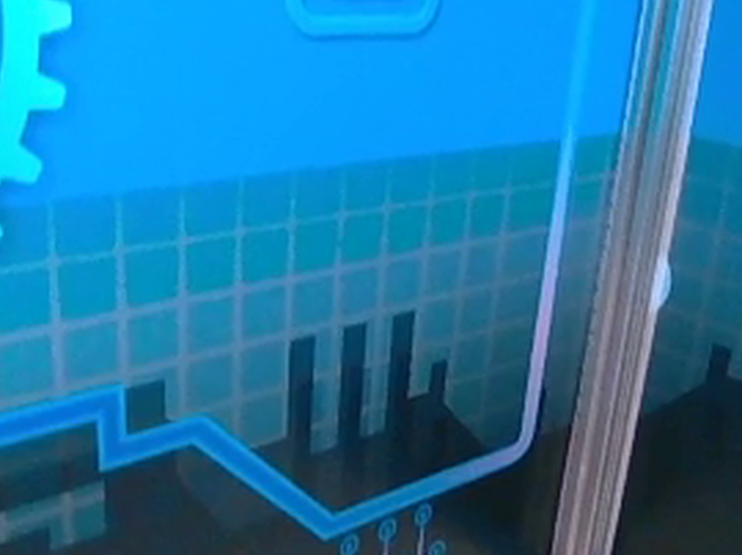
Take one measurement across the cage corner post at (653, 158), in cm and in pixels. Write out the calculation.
Actual size ≈ 5.1 cm
Edges: (619, 153), (686, 164)
Size in the image = √((686 - 619)² + (164 - 153)²) = 68 px
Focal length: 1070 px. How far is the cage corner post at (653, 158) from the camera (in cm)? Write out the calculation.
Depth = focal length · actual size / size in the image = 1070 · 5.1 / 68 = 80.2 cm
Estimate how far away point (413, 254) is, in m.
0.702
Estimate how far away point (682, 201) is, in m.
0.819
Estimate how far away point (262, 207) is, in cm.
60.6
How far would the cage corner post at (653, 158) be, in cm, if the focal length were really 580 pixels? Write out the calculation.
Depth = focal length · actual size / size in the image = 580 · 5.1 / 68 = 43.5 cm
